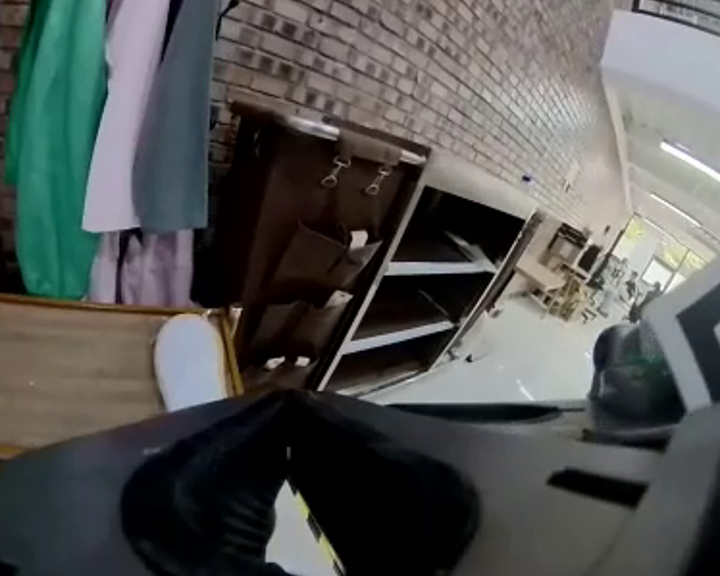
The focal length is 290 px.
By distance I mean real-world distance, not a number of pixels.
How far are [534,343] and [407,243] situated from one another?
2.543 metres

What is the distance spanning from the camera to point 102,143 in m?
0.264

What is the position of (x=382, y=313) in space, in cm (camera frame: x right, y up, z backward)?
(8.8, -9.9, -117.1)

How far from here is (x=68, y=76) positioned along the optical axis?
198 millimetres

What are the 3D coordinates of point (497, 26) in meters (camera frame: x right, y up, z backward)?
(0.752, 1.221, -1.084)

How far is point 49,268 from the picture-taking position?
1.025 feet

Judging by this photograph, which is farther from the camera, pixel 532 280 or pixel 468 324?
pixel 532 280

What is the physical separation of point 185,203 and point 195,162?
67 millimetres

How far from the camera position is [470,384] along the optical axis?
1.925 meters

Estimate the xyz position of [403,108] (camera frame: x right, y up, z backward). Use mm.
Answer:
(205, 719, -1078)

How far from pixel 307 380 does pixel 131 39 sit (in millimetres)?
924

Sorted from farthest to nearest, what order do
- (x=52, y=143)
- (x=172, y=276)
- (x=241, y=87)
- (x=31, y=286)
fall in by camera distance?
(x=241, y=87) → (x=172, y=276) → (x=31, y=286) → (x=52, y=143)

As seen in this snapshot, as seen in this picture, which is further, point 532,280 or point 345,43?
point 532,280

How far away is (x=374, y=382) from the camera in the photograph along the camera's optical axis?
1283mm

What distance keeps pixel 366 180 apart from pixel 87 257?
534 millimetres

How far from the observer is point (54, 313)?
33.6 cm

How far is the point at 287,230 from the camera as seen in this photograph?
0.531 m

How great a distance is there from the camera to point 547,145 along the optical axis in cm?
204.7

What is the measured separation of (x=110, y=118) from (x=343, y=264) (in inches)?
19.21

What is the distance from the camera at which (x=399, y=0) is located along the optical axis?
2.527 ft

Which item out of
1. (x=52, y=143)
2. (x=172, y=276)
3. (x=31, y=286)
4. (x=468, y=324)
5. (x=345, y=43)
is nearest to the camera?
(x=52, y=143)

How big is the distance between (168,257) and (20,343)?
32.5 centimetres
